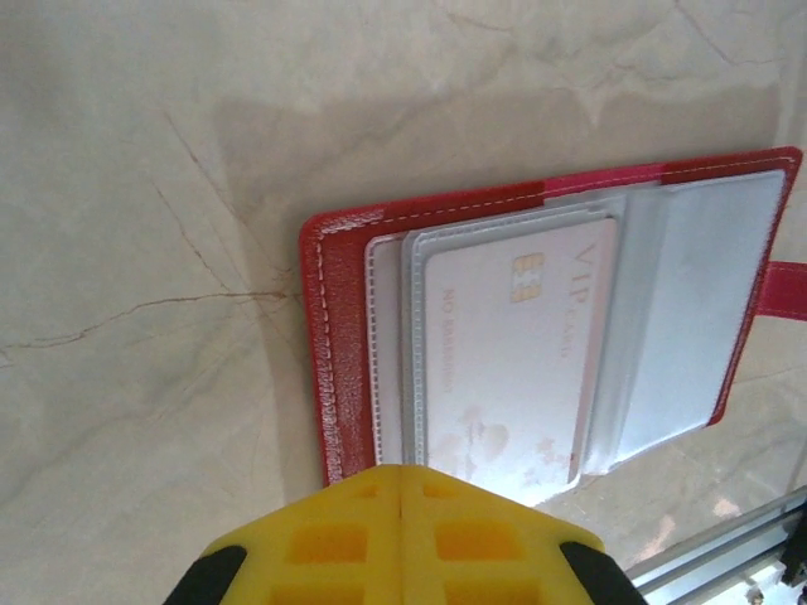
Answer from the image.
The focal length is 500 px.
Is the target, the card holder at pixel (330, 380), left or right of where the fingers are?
For the card holder at pixel (330, 380), it's left.
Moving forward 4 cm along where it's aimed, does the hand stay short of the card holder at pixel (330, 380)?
Nope.
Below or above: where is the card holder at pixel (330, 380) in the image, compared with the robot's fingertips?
In the image, the card holder at pixel (330, 380) is above the robot's fingertips.
